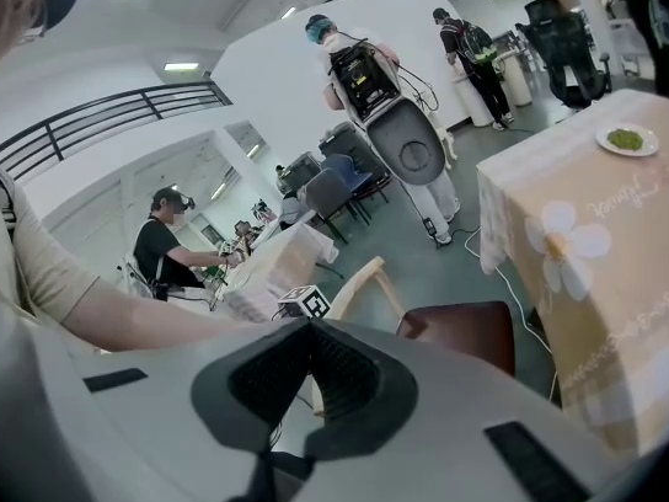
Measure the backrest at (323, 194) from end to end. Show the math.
Physical size: about 37.7 cm
Endpoints: (309, 206), (341, 181)
Size in the image = sqrt((341 - 309)^2 + (206 - 181)^2) = 41 px
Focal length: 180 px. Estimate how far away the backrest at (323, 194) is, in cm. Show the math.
Depth = focal length * physical size / size in the image = 180 * 37.7 / 41 = 165.5 cm
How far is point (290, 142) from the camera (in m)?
3.235
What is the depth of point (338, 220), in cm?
258.4
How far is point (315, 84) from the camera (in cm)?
252.7
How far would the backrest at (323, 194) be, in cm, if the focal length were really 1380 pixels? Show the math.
Depth = focal length * physical size / size in the image = 1380 * 37.7 / 41 = 1268.9 cm
